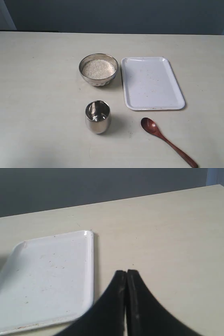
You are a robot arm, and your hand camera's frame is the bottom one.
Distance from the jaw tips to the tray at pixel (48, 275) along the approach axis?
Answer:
approx. 0.241m
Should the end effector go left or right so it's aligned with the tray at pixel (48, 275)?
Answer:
left
